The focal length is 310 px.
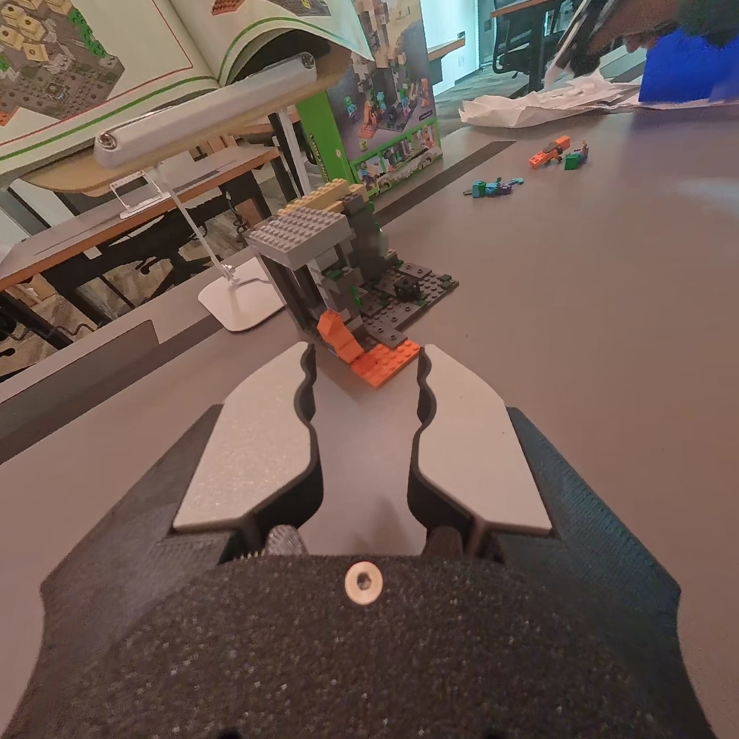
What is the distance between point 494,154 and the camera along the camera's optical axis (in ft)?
1.57

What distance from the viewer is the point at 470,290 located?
10.72 inches

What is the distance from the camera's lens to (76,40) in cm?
22.8

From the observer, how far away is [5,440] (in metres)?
0.31

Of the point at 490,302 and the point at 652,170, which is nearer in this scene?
the point at 490,302

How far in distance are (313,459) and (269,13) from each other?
0.35 m

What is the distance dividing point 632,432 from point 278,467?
0.18 m

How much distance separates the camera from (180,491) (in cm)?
6.6

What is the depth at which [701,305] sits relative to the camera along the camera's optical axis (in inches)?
7.74

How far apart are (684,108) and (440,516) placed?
2.090 ft

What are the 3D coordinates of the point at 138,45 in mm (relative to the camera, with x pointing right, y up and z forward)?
(-180, 252, 241)

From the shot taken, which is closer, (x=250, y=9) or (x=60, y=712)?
(x=60, y=712)

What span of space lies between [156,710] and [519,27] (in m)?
3.93

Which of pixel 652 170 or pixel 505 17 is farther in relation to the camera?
pixel 505 17

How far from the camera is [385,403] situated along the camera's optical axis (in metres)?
0.21

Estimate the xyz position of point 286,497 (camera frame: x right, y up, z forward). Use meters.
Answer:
(-0.018, -0.027, 0.066)

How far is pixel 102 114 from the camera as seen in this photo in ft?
0.79
